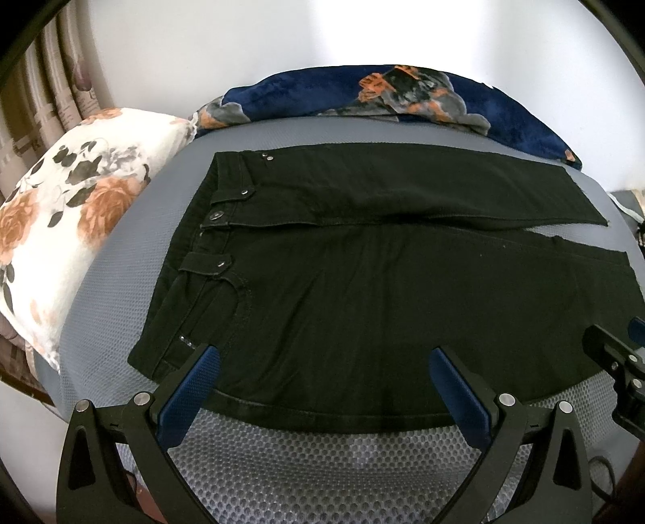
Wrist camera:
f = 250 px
Which is farther from the spot the photo was taken from, point column 509, row 262 or point column 356, row 118?
Answer:
point column 356, row 118
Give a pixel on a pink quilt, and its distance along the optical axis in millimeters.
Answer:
Not found
Any dark blue blanket in view? Return a boolean.
Answer:
True
